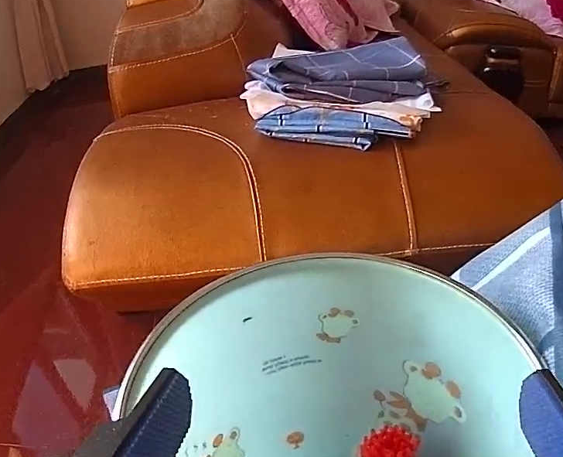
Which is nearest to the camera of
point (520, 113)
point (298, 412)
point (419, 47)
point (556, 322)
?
point (556, 322)

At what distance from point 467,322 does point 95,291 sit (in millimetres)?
688

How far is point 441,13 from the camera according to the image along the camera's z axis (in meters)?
1.70

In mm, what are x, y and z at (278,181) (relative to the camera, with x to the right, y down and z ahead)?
(-5, -80, 815)

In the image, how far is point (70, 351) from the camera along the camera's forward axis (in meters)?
1.01

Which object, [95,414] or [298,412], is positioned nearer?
[298,412]

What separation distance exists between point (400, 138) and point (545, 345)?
0.69m

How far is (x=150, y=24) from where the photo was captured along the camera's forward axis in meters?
1.06

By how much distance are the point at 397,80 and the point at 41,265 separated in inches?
42.55

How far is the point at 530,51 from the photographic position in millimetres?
1572

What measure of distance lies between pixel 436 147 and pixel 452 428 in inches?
25.50

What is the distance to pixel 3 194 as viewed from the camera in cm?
163.0

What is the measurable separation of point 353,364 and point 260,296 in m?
0.09

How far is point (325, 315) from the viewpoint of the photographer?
12.33 inches

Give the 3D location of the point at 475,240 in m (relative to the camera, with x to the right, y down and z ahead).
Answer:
(0.327, 0.018, 0.764)

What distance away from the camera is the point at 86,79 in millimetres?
2405

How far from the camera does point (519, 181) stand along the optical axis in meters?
0.80

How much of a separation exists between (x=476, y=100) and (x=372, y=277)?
873 mm

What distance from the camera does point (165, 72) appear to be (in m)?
1.05

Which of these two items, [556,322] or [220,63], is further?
[220,63]

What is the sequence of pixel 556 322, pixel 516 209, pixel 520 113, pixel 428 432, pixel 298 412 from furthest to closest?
pixel 520 113 > pixel 516 209 > pixel 298 412 > pixel 428 432 > pixel 556 322

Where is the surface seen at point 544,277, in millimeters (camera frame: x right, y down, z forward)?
(157, 29, 256)

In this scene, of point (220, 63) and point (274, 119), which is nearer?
point (274, 119)
